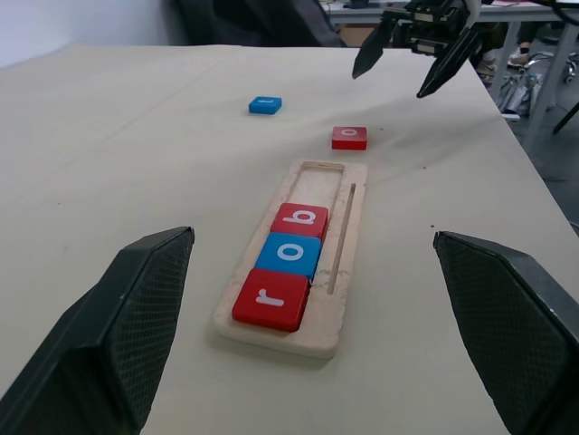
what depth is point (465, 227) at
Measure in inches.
9.4

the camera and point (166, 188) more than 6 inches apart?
yes

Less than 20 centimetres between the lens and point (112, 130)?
no

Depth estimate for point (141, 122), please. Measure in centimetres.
40.9

